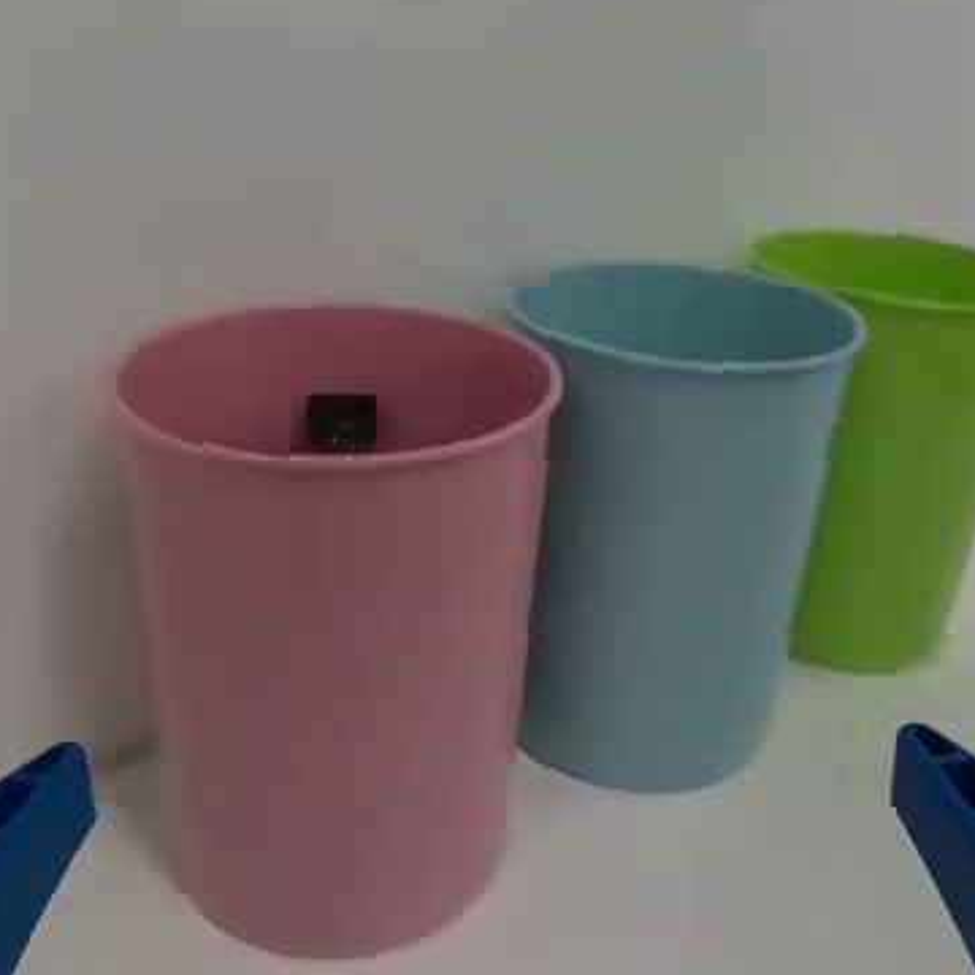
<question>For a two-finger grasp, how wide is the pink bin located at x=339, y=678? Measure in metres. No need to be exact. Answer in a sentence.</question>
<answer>In reality, the pink bin located at x=339, y=678 is 0.14 metres wide.</answer>
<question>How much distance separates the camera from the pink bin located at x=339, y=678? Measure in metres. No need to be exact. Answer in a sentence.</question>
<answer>In this image, the depth of the pink bin located at x=339, y=678 is roughly 0.36 metres.</answer>
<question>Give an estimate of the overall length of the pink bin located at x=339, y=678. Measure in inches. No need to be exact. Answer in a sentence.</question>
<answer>Judging from the image, the pink bin located at x=339, y=678 is about 11 inches long.</answer>
